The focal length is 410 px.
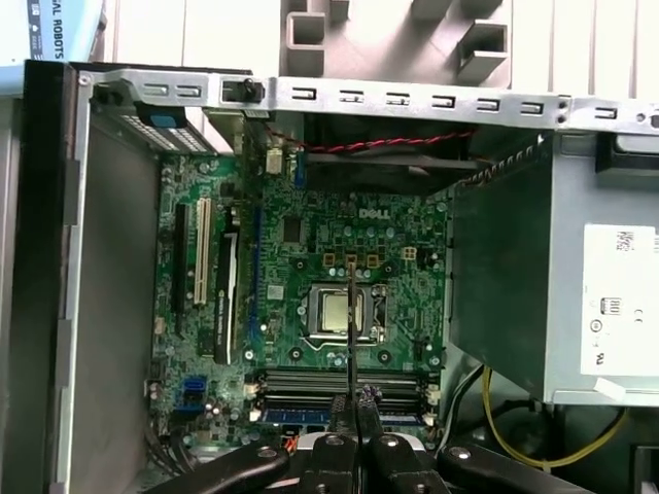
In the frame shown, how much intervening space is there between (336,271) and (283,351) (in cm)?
8.1

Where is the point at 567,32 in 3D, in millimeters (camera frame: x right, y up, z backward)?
(221, 203, -372)

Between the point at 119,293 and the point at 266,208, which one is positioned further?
the point at 266,208

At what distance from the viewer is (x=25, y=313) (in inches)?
7.21

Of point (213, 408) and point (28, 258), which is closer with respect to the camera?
point (28, 258)

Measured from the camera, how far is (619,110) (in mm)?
198

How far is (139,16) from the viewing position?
0.359 m

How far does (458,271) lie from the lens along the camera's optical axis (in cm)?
34.2

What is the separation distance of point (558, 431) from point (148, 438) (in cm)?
34.3

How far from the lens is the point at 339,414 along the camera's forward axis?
151 millimetres

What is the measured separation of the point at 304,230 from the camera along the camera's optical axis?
0.346 meters

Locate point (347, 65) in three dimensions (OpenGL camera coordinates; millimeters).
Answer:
(17, 165, -358)

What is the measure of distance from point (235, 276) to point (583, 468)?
1.002 feet

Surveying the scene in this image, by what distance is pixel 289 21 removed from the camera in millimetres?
319

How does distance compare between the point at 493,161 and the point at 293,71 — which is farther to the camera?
the point at 293,71

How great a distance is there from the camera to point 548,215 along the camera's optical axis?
0.212 m

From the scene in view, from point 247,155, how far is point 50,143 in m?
0.126
